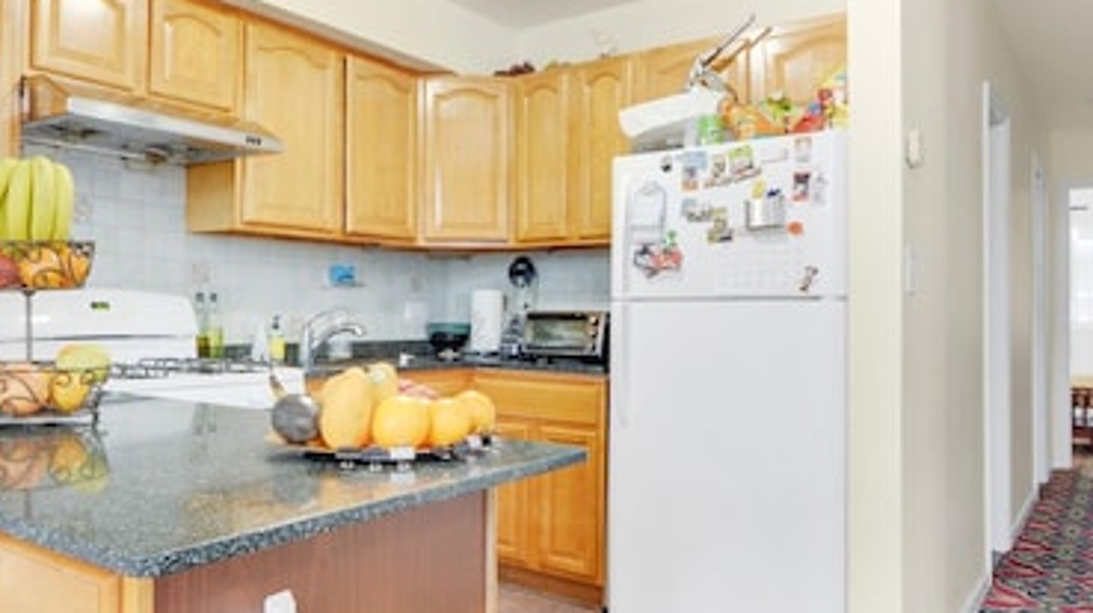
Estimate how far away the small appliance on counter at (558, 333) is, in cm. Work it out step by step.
Edge pixels: (517, 337), (608, 337)
Real size: about 36.4 cm
Apparent size = 608 - 517 = 91 px
Focal length: about 920 px
Distance from the camera = focal length * real size / apparent size = 920 * 36.4 / 91 = 368.0 cm
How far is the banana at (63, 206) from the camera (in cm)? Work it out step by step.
Edge pixels: (62, 163), (63, 242)
Real size: about 13.3 cm
Apparent size = sqrt((63 - 62)^2 + (242 - 163)^2) = 79 px
Distance from the camera = focal length * real size / apparent size = 920 * 13.3 / 79 = 154.9 cm
